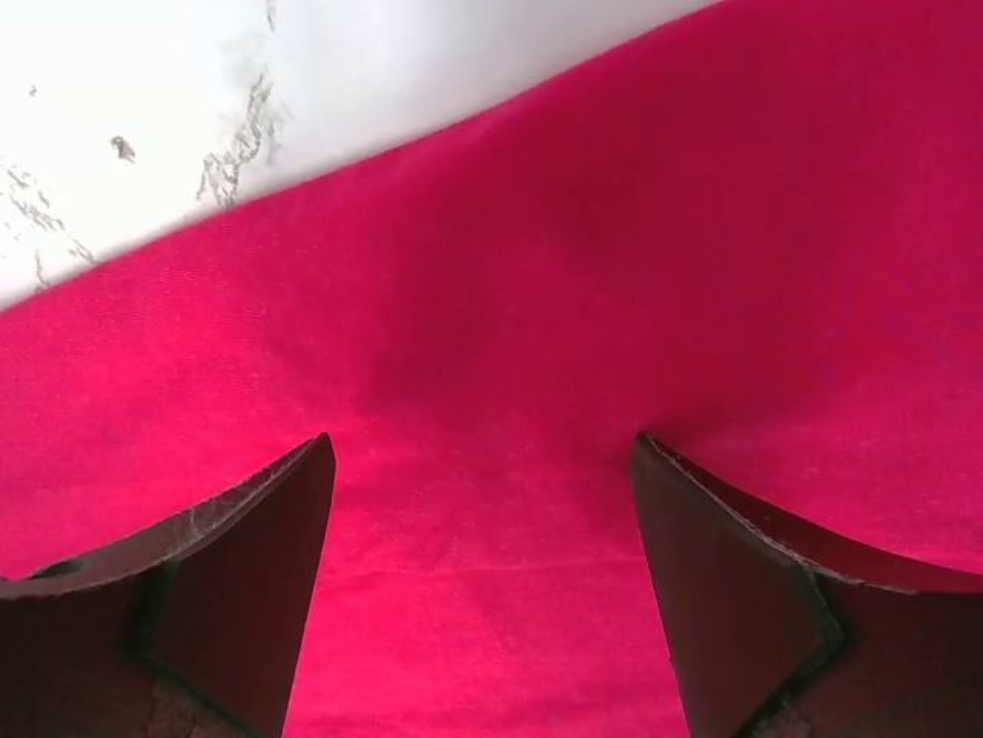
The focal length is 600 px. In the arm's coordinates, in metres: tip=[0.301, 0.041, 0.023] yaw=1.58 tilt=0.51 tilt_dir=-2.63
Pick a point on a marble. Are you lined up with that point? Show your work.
Marble: at (151, 116)
Going straight down, the gripper lands at: (492, 432)
Error right in the picture ≈ -0.085 m
Error up in the picture ≈ 0.077 m
Picture right, in the arm's axes = (cos(yaw), sin(yaw)) = (cos(1.58), sin(1.58)) = (-0.009, 1.000)
Picture up, in the arm's axes = (-sin(yaw), cos(yaw)) = (-1.000, -0.009)
Move = error right × picture right + error up × picture up = -0.085 × (-0.009, 1.000) + 0.077 × (-1.000, -0.009) = (-0.076, -0.086) m
Target = tip + move = (0.301, 0.041) + (-0.076, -0.086) = (0.225, -0.045) m
Distance to move = √((-0.076)² + (-0.086)²) = 0.115 m
Lined up (within 0.02 m)? 0.115 ≥ 0.02, so no
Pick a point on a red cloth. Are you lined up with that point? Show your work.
Red cloth: at (708, 242)
Going straight down, the gripper lands at: (492, 432)
Error right in the picture ≈ 0.047 m
Error up in the picture ≈ 0.053 m
Picture right, in the arm's axes = (cos(yaw), sin(yaw)) = (cos(1.58), sin(1.58)) = (-0.009, 1.000)
Picture up, in the arm's axes = (-sin(yaw), cos(yaw)) = (-1.000, -0.009)
Move = error right × picture right + error up × picture up = 0.047 × (-0.009, 1.000) + 0.053 × (-1.000, -0.009) = (-0.053, 0.047) m
Target = tip + move = (0.301, 0.041) + (-0.053, 0.047) = (0.248, 0.088) m
Distance to move = √((-0.053)² + 0.047²) = 0.071 m
Lined up (within 0.02 m)? 0.071 ≥ 0.02, so no
